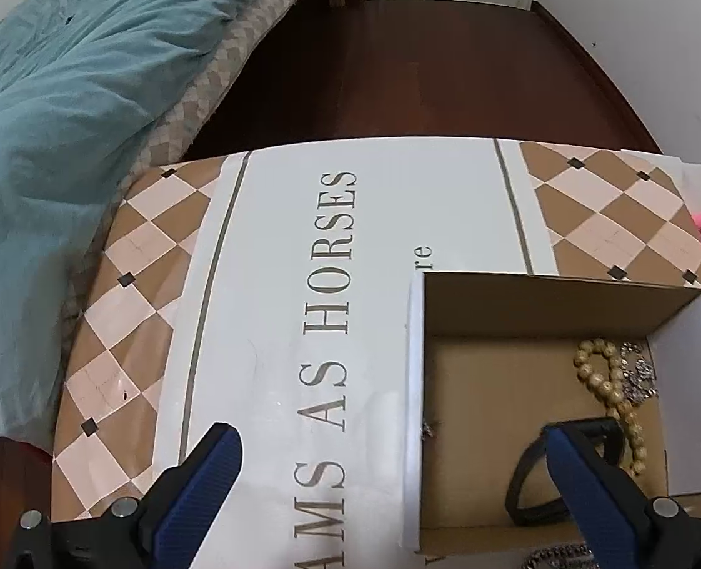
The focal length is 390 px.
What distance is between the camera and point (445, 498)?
180 millimetres

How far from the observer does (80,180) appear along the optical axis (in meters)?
0.276

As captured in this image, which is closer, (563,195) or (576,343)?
(576,343)

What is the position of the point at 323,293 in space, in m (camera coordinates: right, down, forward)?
(-0.018, 0.006, 0.255)

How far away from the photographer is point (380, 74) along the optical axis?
1.216m

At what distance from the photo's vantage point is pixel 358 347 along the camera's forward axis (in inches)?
9.17

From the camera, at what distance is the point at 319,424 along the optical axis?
0.211 metres

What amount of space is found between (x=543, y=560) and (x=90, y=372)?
0.331m

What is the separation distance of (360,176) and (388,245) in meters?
0.075

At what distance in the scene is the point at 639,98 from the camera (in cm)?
90.2

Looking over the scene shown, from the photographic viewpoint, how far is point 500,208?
0.918 ft

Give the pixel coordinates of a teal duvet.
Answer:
(45, 141)

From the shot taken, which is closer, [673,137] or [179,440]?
[179,440]

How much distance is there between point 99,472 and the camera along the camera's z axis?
20.1 centimetres

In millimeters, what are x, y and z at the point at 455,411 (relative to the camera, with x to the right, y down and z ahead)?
(59, 72, 205)

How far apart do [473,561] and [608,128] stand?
1378 mm

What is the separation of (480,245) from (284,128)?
97.7cm

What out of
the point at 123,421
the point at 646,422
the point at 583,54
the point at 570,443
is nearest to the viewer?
the point at 570,443
